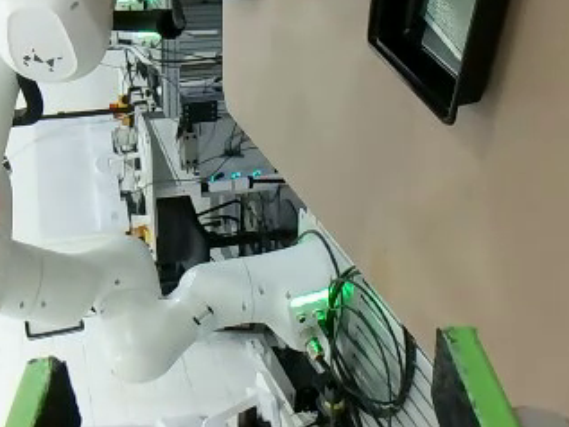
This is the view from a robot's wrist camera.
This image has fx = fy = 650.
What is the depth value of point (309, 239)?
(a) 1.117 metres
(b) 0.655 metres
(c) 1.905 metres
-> (a) 1.117 metres
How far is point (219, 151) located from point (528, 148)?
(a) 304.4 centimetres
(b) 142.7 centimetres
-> (a) 304.4 centimetres
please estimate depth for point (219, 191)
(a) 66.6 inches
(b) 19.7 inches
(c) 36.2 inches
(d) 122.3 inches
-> (d) 122.3 inches
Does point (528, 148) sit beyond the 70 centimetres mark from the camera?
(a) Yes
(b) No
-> (b) No
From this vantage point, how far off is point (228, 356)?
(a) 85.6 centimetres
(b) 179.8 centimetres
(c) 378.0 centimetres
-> (c) 378.0 centimetres
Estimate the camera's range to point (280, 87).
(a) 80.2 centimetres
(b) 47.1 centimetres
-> (a) 80.2 centimetres
